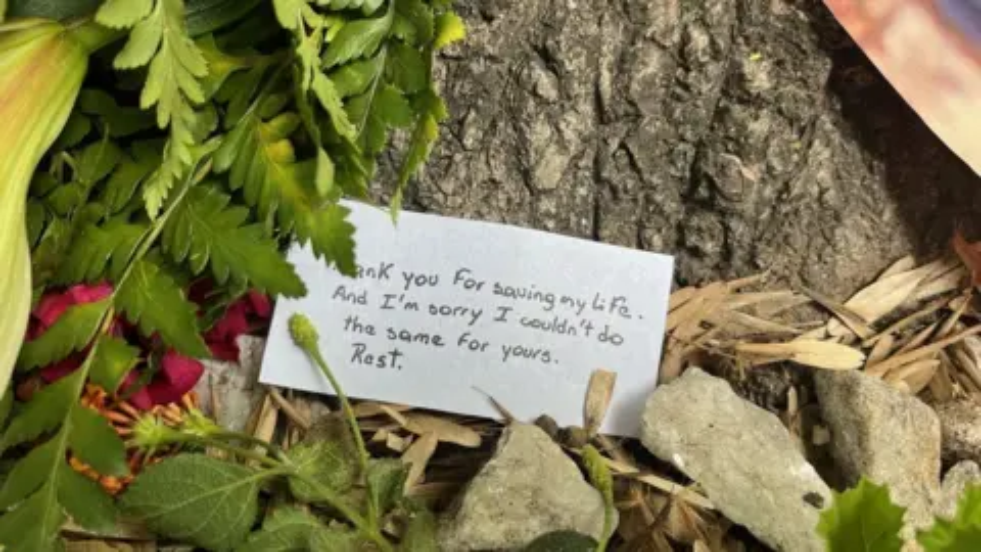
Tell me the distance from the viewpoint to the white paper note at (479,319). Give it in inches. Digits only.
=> 16.0
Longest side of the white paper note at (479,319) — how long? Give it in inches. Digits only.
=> 3.6
